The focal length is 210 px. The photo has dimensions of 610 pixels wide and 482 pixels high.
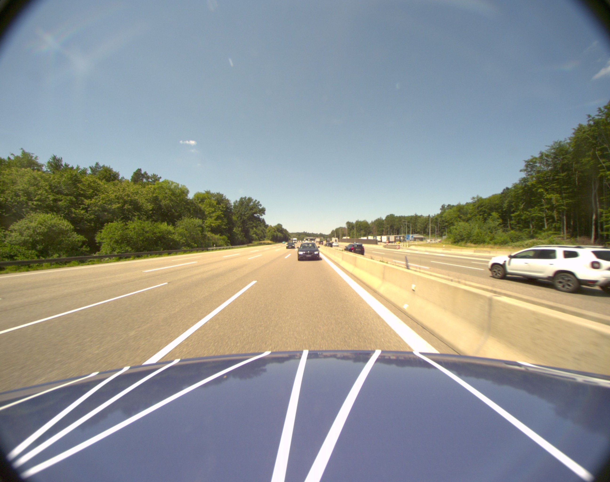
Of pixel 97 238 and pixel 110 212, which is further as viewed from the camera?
pixel 110 212

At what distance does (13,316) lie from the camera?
5384 millimetres

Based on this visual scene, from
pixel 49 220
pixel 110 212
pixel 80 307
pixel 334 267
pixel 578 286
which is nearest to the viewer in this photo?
pixel 80 307

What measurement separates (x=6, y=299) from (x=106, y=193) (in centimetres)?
3864

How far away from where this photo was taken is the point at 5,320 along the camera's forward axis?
5083 mm

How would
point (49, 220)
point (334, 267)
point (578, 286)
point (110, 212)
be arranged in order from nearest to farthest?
point (578, 286), point (334, 267), point (49, 220), point (110, 212)

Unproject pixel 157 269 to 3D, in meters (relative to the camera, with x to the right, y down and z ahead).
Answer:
(-10.34, 1.79, 14.86)

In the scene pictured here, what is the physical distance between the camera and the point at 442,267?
15.5 meters

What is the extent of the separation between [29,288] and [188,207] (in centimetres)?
5889

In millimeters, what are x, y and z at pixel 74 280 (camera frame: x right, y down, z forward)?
(-11670, 1878, 10771)

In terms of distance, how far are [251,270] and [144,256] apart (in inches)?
852

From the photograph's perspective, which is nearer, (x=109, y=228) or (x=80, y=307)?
(x=80, y=307)

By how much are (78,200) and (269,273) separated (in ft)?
139

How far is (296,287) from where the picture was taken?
25.5 ft

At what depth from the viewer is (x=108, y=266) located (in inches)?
696

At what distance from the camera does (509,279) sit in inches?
430

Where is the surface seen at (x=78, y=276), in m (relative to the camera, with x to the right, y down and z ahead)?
(-13.02, 1.90, 12.27)

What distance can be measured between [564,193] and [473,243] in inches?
1211

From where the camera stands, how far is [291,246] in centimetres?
4578

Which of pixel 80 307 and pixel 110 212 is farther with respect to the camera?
pixel 110 212

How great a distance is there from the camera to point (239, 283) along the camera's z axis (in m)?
8.88

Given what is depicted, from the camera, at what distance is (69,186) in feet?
110

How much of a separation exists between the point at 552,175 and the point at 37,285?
10173 centimetres
